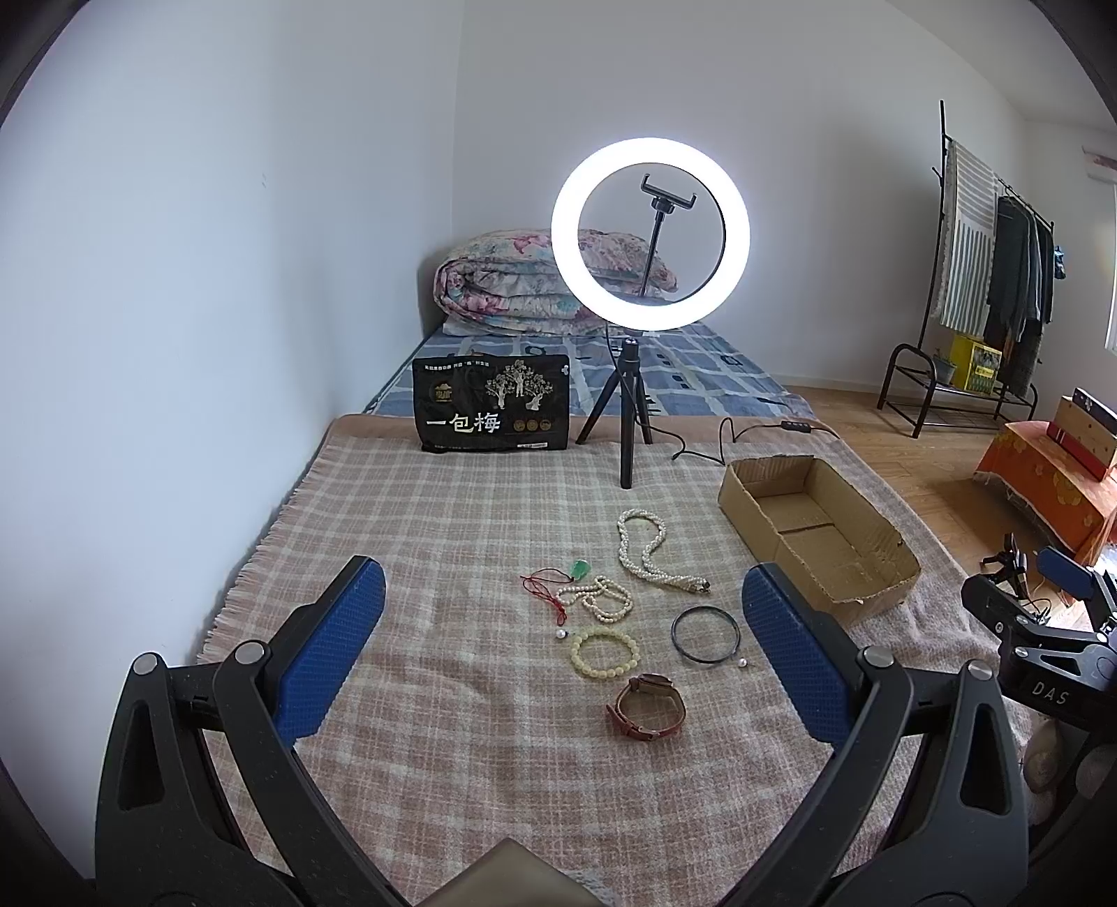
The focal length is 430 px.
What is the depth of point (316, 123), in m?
0.458
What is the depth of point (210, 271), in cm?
32.6
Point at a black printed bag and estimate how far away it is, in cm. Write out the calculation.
Location: (493, 405)
Opposite edges: (412, 405), (569, 401)
Apparent size = √((569 - 412)² + (405 - 401)²) = 157 px
True size ≈ 23.3 cm
Distance = focal length × true size / apparent size = 430 × 23.3 / 157 = 63.8 cm
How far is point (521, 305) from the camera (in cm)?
123.2
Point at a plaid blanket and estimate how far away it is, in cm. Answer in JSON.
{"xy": [454, 531], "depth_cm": 48.8}
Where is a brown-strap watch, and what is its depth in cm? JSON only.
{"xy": [646, 707], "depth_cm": 30.1}
